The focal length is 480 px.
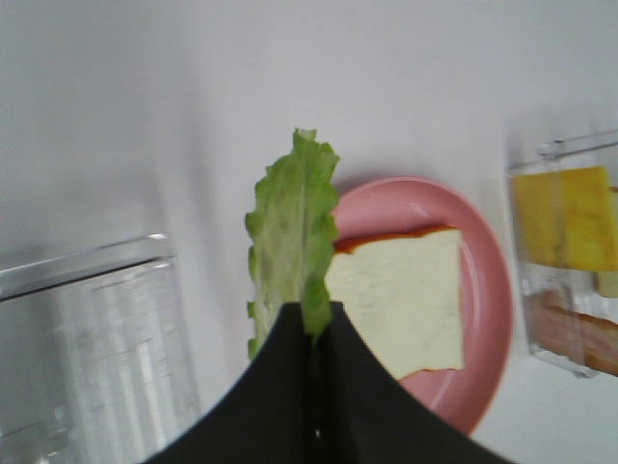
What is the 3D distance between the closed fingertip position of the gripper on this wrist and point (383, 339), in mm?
221

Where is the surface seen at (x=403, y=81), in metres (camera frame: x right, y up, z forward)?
(0.075, 0.101, 0.376)

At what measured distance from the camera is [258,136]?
31.7 centimetres

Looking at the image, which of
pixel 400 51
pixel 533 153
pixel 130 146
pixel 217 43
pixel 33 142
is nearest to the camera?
pixel 33 142

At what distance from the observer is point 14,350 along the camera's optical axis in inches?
9.77

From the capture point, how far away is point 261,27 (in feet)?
1.052

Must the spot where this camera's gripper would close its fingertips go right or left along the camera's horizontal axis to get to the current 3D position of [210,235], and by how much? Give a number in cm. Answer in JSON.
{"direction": "left", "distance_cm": 6.1}

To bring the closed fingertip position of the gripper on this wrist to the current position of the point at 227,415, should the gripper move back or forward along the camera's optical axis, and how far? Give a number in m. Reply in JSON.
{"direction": "back", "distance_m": 0.049}

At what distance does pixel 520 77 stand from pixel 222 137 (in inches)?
11.54

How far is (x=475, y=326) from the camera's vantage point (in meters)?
0.388

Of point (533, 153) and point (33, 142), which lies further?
point (533, 153)

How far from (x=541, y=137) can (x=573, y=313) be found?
0.164 meters

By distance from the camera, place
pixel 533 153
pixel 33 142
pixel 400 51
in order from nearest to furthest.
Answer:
pixel 33 142 < pixel 400 51 < pixel 533 153

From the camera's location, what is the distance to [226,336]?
302mm

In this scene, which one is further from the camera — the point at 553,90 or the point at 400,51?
the point at 553,90

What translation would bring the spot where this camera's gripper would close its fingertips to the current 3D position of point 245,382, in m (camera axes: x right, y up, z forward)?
(-0.010, 0.002, -0.039)

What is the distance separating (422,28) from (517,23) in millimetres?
115

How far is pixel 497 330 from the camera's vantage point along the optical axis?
0.382 metres

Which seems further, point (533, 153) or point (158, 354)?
point (533, 153)

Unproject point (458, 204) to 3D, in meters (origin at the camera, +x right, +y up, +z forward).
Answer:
(0.113, 0.005, 0.359)

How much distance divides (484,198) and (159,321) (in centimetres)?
28.4

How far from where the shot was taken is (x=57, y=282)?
0.259 m

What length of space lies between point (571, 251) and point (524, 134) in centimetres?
11.9

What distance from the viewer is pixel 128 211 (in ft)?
0.911

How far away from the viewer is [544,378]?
0.444m

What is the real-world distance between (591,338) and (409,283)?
16.0 centimetres

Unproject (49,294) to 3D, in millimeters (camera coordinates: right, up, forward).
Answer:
(-137, -45, 257)
